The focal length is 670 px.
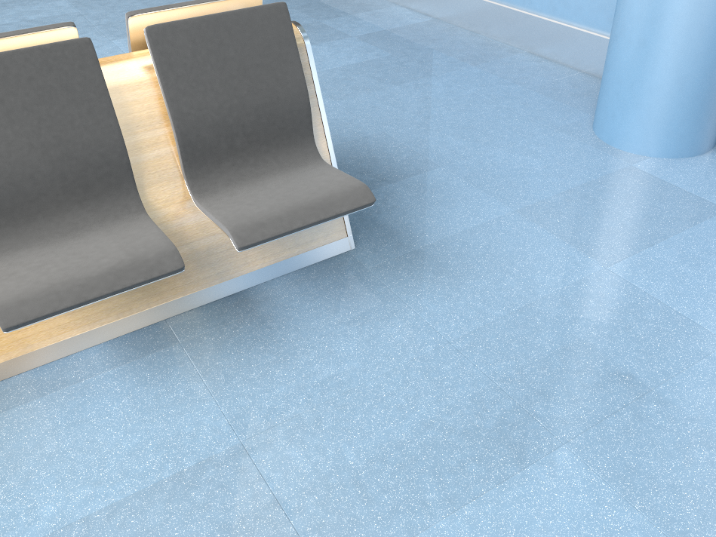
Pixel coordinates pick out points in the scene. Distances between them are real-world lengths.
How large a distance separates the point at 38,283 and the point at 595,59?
346 centimetres

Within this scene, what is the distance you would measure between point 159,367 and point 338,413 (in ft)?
1.98

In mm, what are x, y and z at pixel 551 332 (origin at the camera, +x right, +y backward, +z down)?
(634, -2204, 212)

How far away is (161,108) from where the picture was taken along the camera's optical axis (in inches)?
85.3

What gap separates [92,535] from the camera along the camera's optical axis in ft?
5.38

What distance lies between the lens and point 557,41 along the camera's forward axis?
167 inches

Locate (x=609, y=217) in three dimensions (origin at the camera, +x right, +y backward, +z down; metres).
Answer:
(1.04, -2.77, -0.21)

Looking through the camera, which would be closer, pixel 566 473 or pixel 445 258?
pixel 566 473

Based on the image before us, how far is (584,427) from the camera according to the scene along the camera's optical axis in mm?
1882

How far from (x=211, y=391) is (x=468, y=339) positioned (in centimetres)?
83

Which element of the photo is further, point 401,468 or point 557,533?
point 401,468

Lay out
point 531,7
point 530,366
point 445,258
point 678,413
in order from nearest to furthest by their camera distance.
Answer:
point 678,413 < point 530,366 < point 445,258 < point 531,7

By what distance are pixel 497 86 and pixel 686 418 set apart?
8.45ft

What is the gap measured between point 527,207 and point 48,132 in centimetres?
186

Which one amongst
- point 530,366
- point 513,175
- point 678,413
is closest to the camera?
point 678,413

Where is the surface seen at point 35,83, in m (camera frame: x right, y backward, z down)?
(-0.93, -1.92, -0.53)

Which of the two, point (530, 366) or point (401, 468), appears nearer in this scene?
point (401, 468)

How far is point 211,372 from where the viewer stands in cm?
209

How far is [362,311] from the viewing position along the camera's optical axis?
231cm

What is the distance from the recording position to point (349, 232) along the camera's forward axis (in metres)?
2.60

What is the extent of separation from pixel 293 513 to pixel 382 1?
4862mm

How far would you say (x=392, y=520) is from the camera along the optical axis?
5.44 ft

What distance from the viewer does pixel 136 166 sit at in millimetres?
2160
